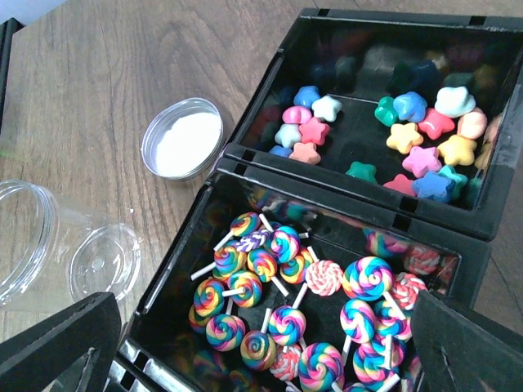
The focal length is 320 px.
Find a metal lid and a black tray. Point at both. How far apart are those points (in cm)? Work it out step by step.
Metal lid: at (181, 149), depth ~ 31.0 cm
Black tray: at (343, 208), depth ~ 15.4 cm
Difference across the image ~ 12.7 cm
Depth difference = 31.0 - 15.4 = 15.6 cm
Distance = sqrt(difference across the image**2 + depth difference**2) = sqrt(12.7**2 + 15.6**2) = 20.1 cm
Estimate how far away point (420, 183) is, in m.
0.197
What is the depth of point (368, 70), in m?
0.231
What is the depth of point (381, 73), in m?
0.228
